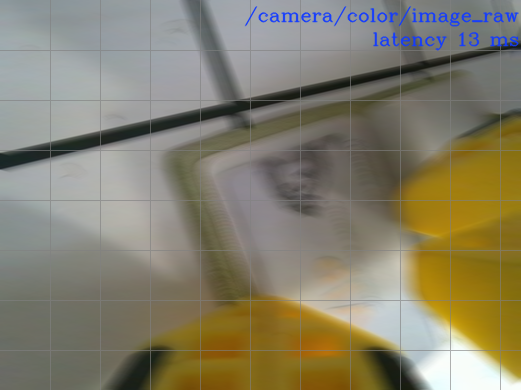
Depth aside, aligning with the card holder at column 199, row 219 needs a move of 1.9 centimeters to the left and 2.5 centimeters up.
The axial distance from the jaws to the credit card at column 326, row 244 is 1.7 centimeters.
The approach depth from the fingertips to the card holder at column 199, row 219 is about 1.2 centimeters.
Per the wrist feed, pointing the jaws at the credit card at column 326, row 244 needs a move up.
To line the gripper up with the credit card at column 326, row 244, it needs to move 2.0 centimeters to the right.
